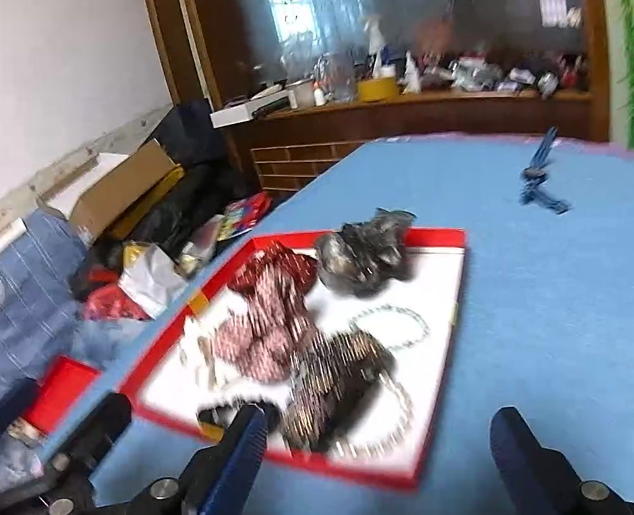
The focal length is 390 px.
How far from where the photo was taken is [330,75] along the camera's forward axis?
1.007 metres

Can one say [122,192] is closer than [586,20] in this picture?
No

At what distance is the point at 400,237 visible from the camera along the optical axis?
347 millimetres

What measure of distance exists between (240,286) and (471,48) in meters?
0.939

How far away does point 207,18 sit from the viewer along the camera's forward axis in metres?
1.214

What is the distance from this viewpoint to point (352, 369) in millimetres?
237

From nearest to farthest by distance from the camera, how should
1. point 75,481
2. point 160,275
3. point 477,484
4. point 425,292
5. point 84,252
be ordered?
point 75,481, point 477,484, point 425,292, point 160,275, point 84,252

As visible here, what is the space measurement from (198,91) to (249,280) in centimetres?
139.9

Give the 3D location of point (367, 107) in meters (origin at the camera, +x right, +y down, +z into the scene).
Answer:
(0.122, -0.405, 0.984)

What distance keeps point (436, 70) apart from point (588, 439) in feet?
3.463

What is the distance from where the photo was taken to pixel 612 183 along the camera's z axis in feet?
1.514

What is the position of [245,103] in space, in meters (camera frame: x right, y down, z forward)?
(-0.250, -0.518, 1.218)

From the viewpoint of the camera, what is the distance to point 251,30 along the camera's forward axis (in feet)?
4.358

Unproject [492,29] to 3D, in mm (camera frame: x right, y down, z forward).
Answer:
(435, -638, 836)

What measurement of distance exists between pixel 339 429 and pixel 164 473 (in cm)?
14.8

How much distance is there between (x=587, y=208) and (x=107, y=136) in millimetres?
1724

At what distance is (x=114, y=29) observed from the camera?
1315 millimetres

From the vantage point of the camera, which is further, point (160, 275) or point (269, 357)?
point (160, 275)

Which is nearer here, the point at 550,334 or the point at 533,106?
the point at 550,334

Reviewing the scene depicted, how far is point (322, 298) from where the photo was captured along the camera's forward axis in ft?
1.221

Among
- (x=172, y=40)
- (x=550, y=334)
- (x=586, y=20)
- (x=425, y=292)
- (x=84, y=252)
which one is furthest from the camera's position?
(x=172, y=40)

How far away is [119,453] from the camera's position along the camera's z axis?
0.904ft

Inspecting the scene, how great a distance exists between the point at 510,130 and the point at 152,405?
902mm
